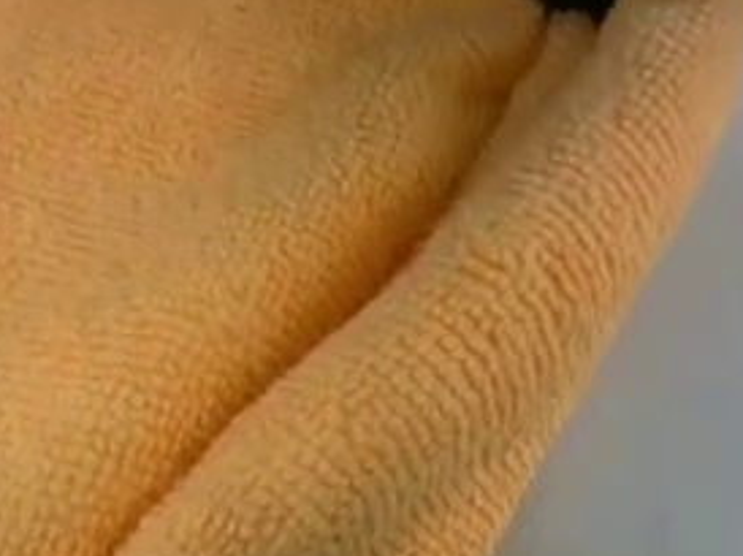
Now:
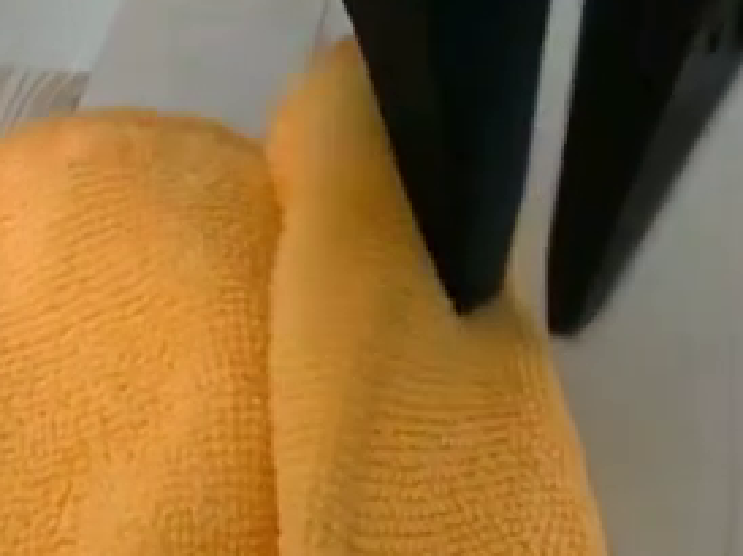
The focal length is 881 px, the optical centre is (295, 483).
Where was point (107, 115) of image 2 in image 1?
out of view
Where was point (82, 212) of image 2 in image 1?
out of view
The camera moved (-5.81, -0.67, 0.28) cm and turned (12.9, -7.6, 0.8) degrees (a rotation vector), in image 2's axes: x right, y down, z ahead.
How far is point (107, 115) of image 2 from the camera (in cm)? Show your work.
Match in image 1: out of view, so can't triangulate
Depth ≈ 15.3 cm
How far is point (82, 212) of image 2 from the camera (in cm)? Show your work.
Match in image 1: out of view, so can't triangulate
Depth ≈ 14.6 cm
